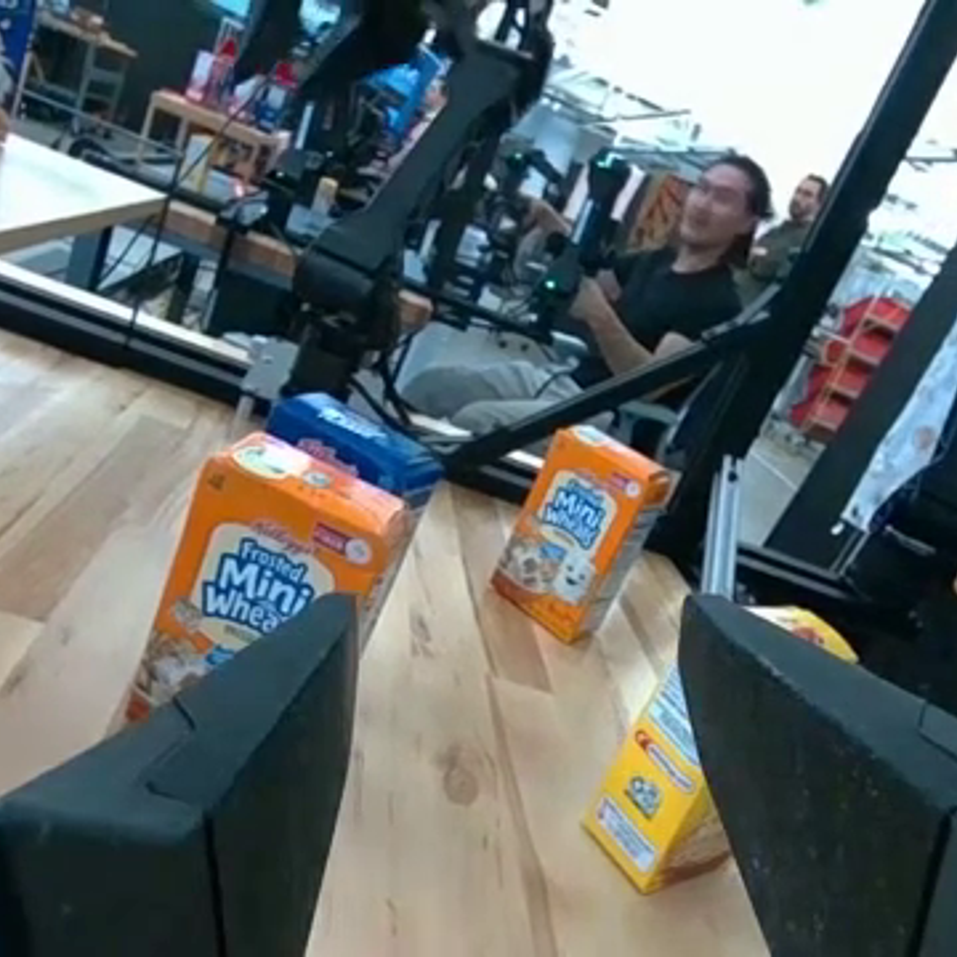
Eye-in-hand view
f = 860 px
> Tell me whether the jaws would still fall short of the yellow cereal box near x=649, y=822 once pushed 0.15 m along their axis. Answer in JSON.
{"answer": true}
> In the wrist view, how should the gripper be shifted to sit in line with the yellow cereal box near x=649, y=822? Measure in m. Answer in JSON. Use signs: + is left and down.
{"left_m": -0.075, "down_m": 0.209}
